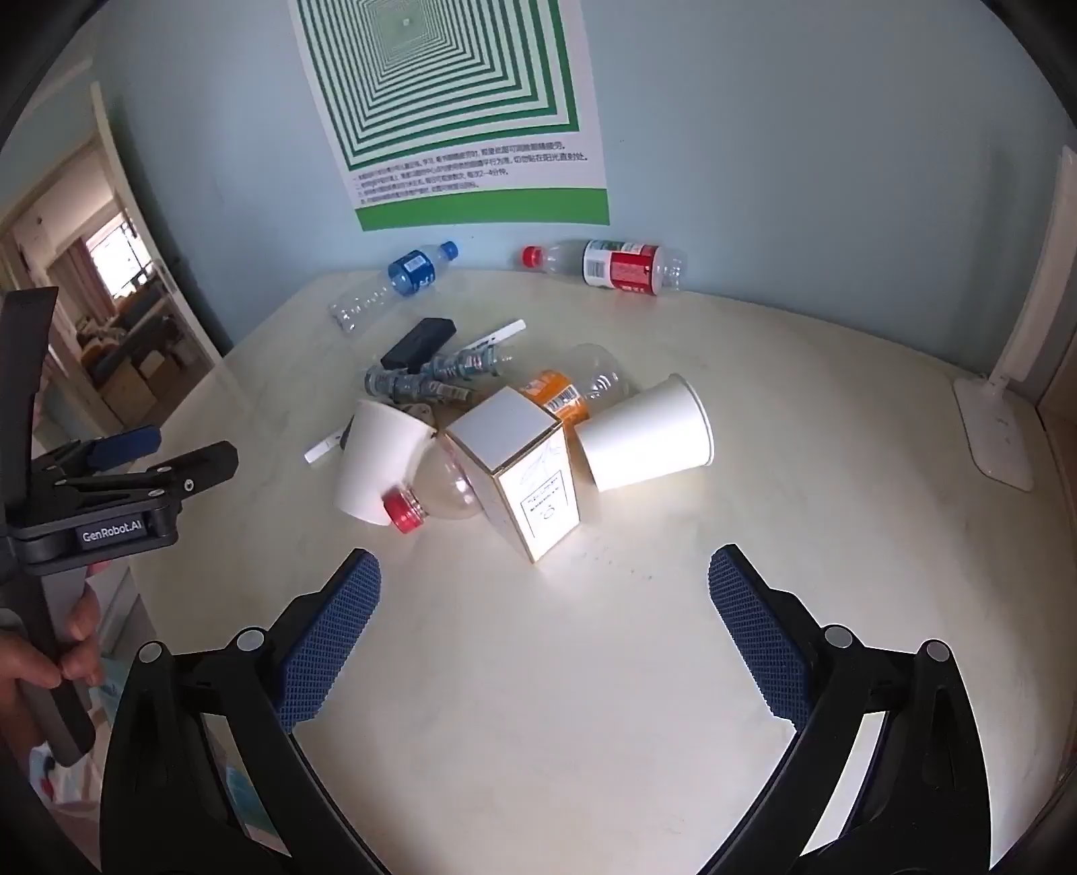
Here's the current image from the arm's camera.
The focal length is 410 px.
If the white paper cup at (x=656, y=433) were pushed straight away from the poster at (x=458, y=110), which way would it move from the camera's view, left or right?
right

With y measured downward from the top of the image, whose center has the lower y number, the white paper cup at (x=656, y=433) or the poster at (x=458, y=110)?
the poster

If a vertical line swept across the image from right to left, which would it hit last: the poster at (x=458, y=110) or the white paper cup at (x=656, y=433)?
the poster

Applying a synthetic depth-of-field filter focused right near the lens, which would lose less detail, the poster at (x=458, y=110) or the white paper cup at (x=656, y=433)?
the white paper cup

